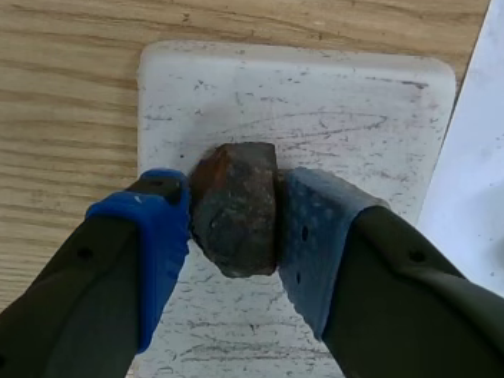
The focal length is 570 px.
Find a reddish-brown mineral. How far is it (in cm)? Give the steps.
Location: (236, 209)
Endpoints: (191, 209), (277, 209)
Apparent size = 277 - 191 = 86 px
Real size ≈ 2.0 cm
Depth = focal length * real size / apparent size = 570 * 2.0 / 86 = 13.3 cm
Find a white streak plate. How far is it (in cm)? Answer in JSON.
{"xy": [241, 342], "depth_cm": 13.9}
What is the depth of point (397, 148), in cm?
11.2
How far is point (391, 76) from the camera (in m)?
0.11
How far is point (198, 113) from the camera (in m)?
0.11
